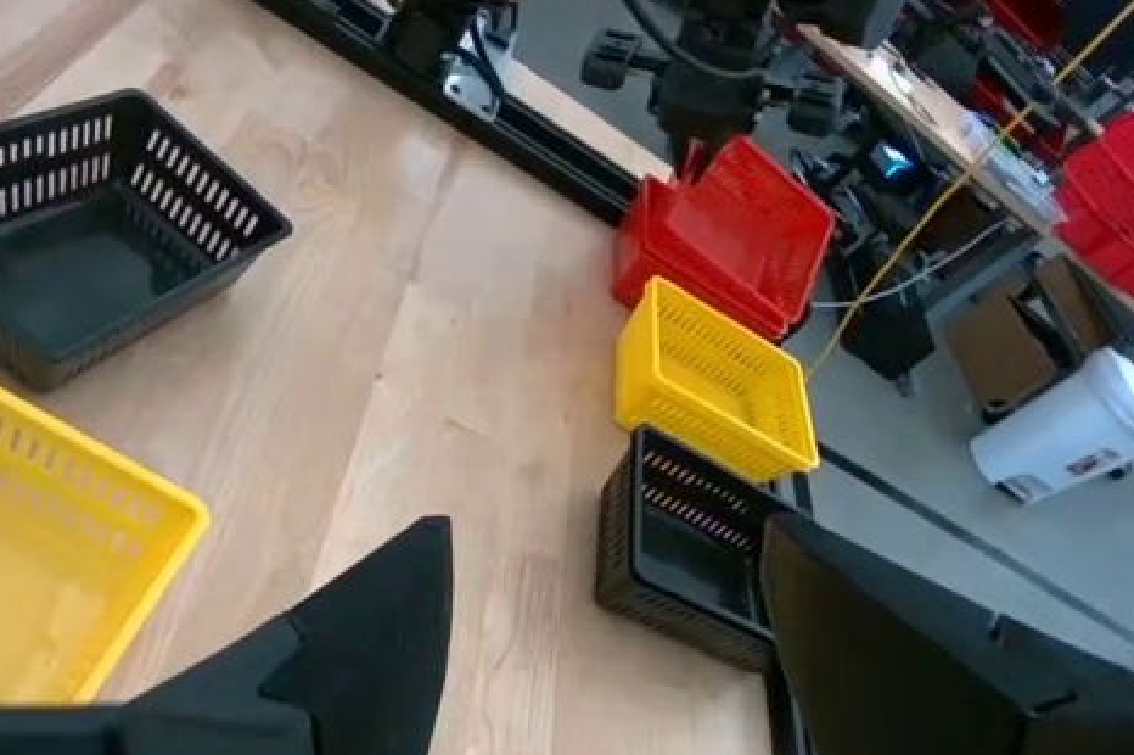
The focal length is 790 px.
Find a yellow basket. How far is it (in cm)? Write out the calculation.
Position in the image: (682, 349)
Edges: (618, 340), (814, 438)
Size in the image = sqrt((814 - 618)**2 + (438 - 340)**2) = 219 px
Actual size ~ 16.2 cm
Distance = focal length * actual size / size in the image = 790 * 16.2 / 219 = 58.4 cm
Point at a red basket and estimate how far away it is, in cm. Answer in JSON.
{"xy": [726, 235], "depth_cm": 72.4}
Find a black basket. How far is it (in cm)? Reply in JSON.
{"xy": [66, 222], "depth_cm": 39.8}
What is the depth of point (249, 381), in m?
0.410
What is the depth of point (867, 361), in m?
3.014
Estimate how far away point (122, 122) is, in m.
0.404
